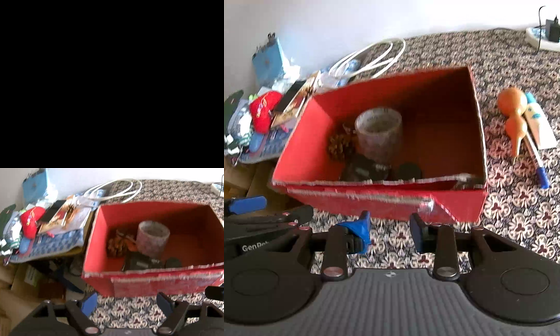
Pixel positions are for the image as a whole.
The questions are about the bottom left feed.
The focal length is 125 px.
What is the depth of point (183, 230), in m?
0.346
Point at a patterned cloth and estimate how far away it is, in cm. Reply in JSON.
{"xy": [175, 191], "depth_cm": 49.2}
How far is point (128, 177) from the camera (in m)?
0.573
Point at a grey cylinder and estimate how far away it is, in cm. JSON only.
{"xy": [152, 239], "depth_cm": 27.1}
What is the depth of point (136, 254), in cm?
31.6
